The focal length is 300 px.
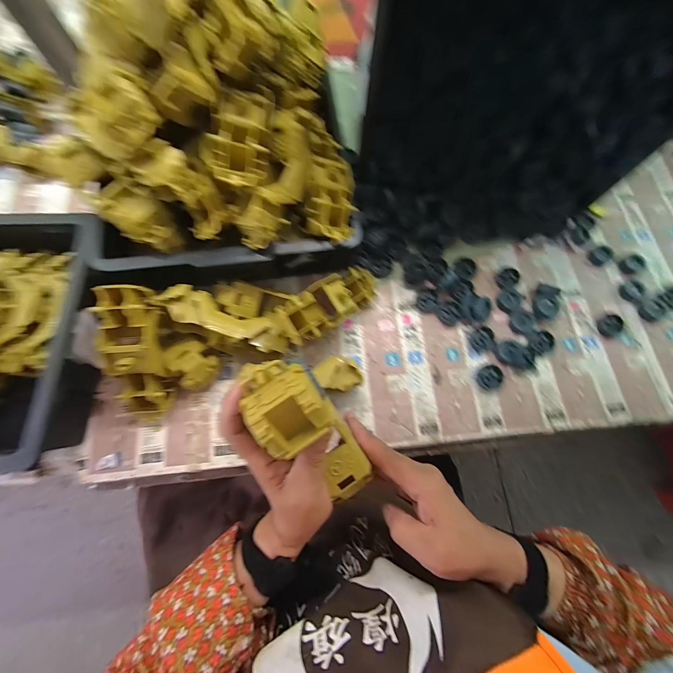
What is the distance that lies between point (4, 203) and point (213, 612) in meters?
0.709

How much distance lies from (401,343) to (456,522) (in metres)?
0.252

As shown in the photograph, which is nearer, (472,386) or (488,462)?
(472,386)

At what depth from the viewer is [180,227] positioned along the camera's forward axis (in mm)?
372

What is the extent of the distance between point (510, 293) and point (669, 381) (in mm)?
249

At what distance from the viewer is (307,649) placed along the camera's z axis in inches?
9.18

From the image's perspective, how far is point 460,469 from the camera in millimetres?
1037

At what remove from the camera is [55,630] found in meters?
0.941

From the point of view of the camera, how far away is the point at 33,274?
402 mm

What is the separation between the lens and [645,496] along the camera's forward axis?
36.15 inches

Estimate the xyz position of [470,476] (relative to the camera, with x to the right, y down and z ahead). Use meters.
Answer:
(0.466, 0.486, 1.027)

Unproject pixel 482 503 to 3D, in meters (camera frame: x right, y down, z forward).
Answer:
(0.497, 0.567, 1.003)

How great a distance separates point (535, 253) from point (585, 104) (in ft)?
0.678

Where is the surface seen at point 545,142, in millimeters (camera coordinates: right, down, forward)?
(309, -288, 438)

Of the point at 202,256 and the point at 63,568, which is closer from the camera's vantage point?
the point at 202,256

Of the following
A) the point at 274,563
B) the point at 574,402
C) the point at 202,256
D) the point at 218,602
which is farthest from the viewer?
the point at 574,402

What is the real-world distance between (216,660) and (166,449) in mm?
237

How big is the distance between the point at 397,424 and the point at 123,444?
375mm

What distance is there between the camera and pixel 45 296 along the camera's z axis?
387 mm

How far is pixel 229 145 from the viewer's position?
32.0 centimetres

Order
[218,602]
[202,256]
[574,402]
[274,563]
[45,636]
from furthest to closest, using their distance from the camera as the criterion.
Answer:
1. [45,636]
2. [574,402]
3. [202,256]
4. [274,563]
5. [218,602]

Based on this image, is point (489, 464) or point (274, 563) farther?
point (489, 464)

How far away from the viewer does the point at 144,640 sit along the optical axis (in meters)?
0.261
